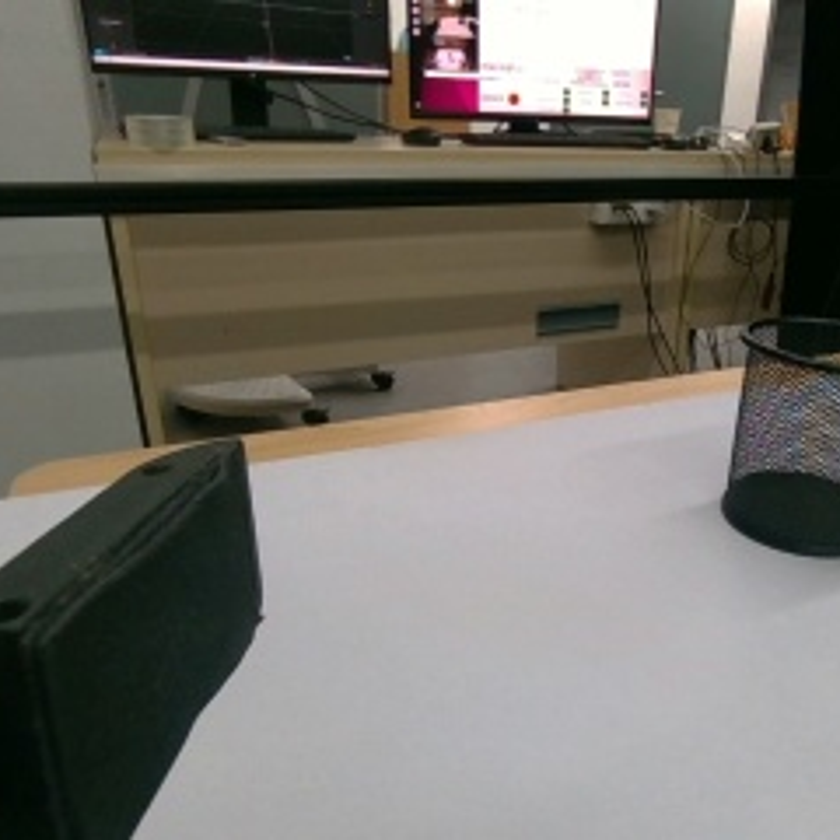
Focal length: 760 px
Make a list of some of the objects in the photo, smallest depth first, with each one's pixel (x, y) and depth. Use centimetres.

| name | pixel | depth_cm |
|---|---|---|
| wooden desk | [299, 292] | 142.2 |
| black keyboard | [257, 134] | 148.7 |
| computer monitor | [519, 64] | 174.8 |
| white office chair | [278, 393] | 197.1 |

